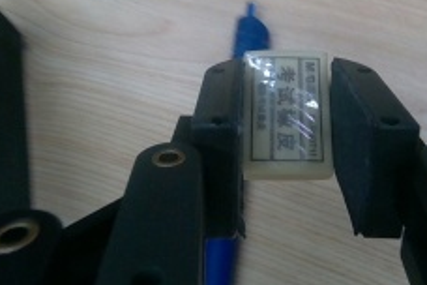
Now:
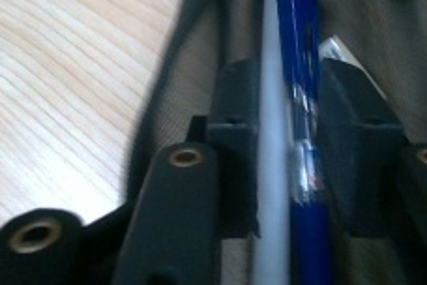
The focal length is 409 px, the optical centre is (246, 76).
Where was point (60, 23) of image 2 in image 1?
out of view
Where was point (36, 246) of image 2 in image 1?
on the gripper
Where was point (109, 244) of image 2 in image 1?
on the gripper
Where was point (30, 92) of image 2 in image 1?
out of view
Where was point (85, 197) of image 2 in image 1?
out of view
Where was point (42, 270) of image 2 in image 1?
on the gripper
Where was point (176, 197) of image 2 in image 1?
on the gripper
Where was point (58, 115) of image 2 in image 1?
out of view
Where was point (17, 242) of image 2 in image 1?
on the gripper
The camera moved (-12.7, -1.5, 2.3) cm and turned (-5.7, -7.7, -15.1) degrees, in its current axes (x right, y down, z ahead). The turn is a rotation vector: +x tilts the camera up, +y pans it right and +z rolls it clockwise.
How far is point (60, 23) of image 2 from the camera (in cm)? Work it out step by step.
In image 1: out of view, so can't triangulate
Depth by eye ~ 20.1 cm
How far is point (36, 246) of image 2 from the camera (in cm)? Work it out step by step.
In image 1: it moves with the camera, so can't triangulate
Depth by eye ~ 5.6 cm
